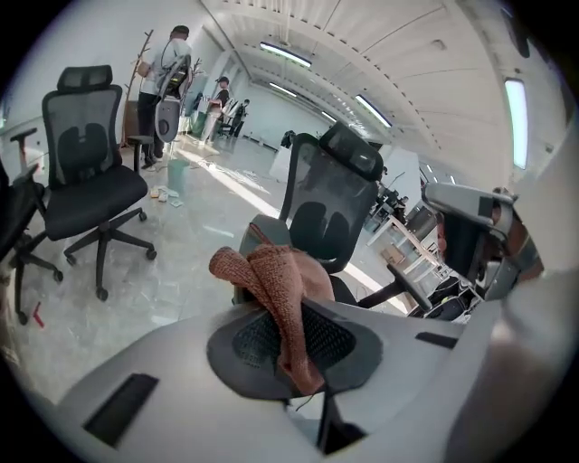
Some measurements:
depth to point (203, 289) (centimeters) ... 71
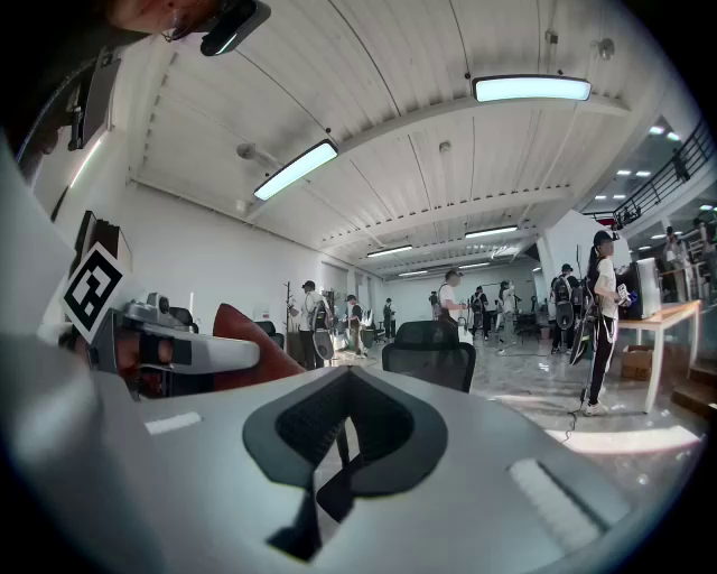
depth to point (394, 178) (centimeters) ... 221
